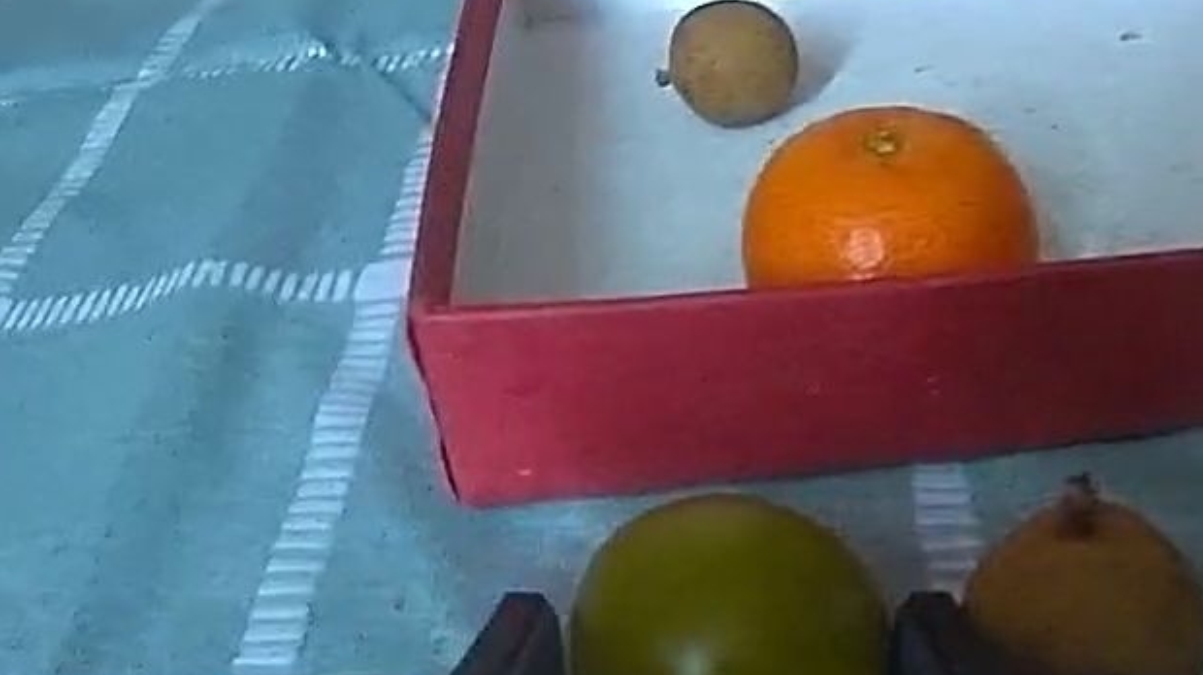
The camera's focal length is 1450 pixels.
Sorting by position in the frame with the lowest in the image listed first, which of the green tomato at pixel (724, 627) or the small brown fruit at pixel (734, 59) comes first?
the green tomato
Cropping in from just one edge, from which edge, top or bottom, would the green tomato at pixel (724, 627) survive longer than the small brown fruit at pixel (734, 59)?
top
